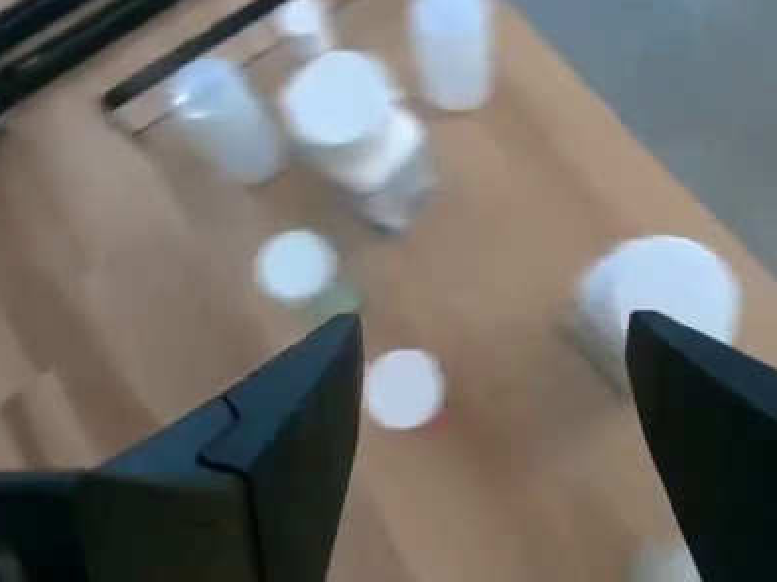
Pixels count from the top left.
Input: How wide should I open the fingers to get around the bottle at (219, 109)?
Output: 3.4 cm
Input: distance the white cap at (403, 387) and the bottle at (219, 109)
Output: 13.8 cm
